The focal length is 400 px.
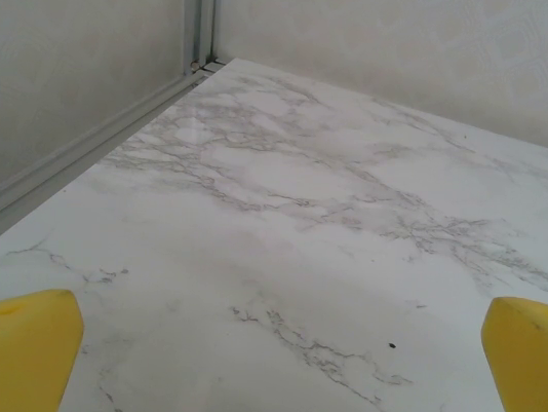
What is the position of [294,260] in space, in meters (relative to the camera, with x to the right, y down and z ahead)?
(0.013, 0.034, 0.252)

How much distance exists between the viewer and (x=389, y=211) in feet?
0.995

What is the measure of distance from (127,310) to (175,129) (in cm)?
18.0

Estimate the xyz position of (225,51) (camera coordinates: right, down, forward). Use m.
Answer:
(-0.064, -0.204, 0.524)

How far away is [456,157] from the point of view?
1.246 ft

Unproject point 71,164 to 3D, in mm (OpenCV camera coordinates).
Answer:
(-152, -31, 300)

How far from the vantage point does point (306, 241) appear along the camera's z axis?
10.47 inches

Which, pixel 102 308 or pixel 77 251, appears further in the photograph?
pixel 77 251

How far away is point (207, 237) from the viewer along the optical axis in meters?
0.256

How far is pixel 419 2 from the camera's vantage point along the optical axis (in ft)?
1.340

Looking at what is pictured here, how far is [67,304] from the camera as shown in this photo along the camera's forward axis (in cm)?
9.1

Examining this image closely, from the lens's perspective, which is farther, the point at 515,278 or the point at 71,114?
the point at 71,114

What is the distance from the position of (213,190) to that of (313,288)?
0.339 feet

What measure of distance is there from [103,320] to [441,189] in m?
0.272

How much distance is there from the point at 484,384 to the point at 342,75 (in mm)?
374

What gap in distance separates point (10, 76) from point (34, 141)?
0.056m

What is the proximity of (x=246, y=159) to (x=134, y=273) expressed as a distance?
13.7cm

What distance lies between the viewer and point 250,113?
0.385 meters

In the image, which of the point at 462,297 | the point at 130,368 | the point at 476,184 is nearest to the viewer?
the point at 130,368

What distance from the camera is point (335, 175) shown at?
0.328 meters

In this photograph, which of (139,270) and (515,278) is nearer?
(139,270)

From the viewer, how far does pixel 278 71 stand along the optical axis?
1.547ft

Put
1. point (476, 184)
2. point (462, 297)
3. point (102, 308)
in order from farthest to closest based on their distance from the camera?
point (476, 184)
point (462, 297)
point (102, 308)
